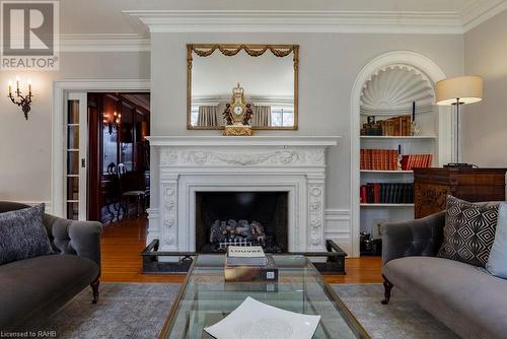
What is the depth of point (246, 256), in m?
1.953
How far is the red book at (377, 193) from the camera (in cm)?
379.3
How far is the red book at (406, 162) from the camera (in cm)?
384.8
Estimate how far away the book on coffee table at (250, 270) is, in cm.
189.0
